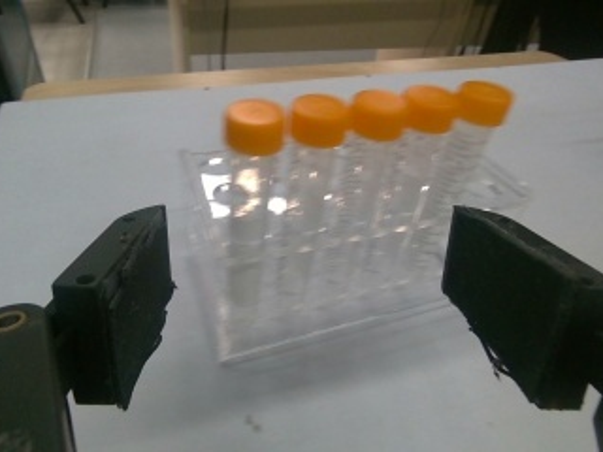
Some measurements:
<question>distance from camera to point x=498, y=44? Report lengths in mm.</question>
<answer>That's 1511 mm.</answer>
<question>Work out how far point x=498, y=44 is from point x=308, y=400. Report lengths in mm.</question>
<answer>Approximately 1661 mm.</answer>
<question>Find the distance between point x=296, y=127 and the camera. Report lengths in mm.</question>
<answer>The depth is 139 mm.</answer>
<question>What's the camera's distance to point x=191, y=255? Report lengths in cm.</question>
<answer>Roughly 24.7 cm.</answer>
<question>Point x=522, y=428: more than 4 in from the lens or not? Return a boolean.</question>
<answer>True</answer>
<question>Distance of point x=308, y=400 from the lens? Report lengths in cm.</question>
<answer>About 18.7 cm from the camera.</answer>
